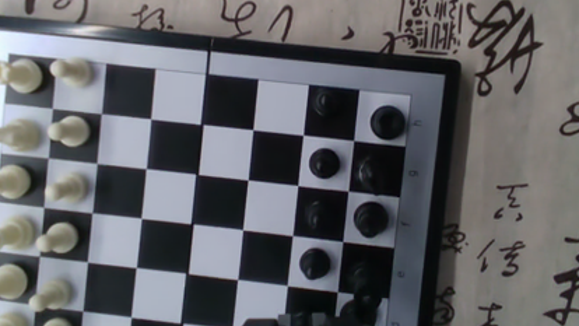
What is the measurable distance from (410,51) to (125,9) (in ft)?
0.441

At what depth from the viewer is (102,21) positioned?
0.299 m

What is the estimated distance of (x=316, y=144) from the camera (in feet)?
0.921

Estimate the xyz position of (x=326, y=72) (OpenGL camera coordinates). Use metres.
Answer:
(0.016, 0.040, -0.277)

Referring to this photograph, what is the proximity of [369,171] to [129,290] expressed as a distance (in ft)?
0.402

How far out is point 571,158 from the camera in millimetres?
280

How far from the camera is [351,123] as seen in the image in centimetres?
27.8

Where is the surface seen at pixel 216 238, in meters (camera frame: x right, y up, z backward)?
(-0.033, -0.034, -0.288)

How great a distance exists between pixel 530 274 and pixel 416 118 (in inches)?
3.50

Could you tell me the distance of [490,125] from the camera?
11.12 inches

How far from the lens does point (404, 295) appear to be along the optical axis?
11.04 inches

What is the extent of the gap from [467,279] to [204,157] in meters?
0.132

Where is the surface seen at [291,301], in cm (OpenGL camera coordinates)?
(0.1, -6.2, -28.6)

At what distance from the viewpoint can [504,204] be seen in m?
0.284

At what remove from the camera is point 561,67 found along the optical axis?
0.278 meters

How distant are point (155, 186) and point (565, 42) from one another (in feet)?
0.639

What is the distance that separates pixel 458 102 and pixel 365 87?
41 mm

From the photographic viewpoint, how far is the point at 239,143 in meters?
0.284
